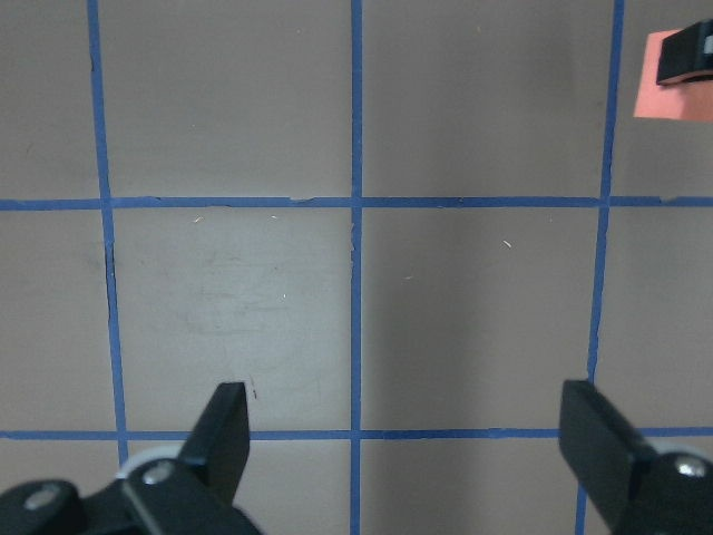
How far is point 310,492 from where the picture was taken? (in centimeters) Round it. roughly 55 cm
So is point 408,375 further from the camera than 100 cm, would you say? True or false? false
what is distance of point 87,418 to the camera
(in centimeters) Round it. roughly 54 cm
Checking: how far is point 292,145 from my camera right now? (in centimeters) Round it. roughly 50 cm
